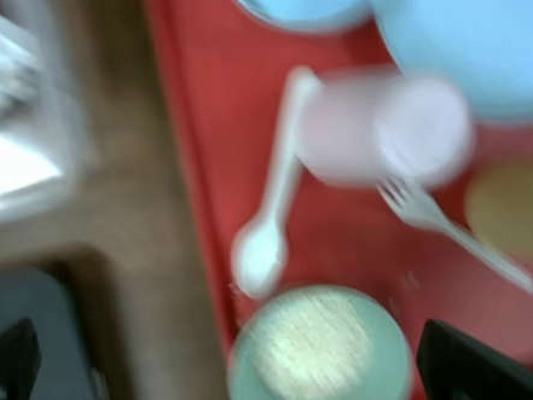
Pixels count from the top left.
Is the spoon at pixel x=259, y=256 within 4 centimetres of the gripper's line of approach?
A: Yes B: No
B: No
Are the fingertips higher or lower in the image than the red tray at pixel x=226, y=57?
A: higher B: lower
B: lower
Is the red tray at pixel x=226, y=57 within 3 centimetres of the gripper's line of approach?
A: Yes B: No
B: No
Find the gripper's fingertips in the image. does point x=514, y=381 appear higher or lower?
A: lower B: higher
A: lower
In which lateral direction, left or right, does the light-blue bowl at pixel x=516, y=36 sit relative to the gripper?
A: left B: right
B: right
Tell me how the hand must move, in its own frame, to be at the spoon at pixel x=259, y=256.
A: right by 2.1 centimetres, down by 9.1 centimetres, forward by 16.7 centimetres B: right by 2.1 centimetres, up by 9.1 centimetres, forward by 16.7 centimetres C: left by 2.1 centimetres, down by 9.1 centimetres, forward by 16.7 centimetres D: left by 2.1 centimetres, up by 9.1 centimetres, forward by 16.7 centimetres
A: right by 2.1 centimetres, down by 9.1 centimetres, forward by 16.7 centimetres
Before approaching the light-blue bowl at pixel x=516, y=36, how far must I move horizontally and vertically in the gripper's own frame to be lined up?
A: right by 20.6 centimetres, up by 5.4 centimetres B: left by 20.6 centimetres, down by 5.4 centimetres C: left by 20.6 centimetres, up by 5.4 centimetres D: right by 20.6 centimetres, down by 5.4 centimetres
A: right by 20.6 centimetres, up by 5.4 centimetres
